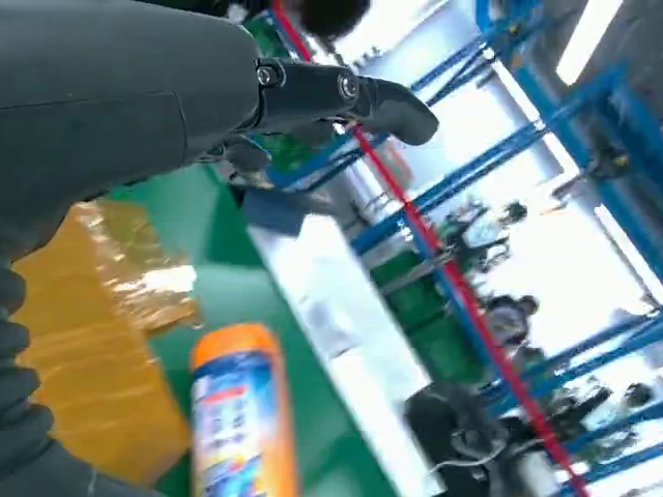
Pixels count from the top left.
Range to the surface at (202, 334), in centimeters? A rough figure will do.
51
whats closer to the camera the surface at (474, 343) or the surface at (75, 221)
surface at (75, 221)
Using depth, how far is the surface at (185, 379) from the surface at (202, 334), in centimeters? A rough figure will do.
7
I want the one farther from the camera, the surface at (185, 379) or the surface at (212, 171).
surface at (212, 171)
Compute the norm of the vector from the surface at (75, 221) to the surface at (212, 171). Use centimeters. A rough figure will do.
34
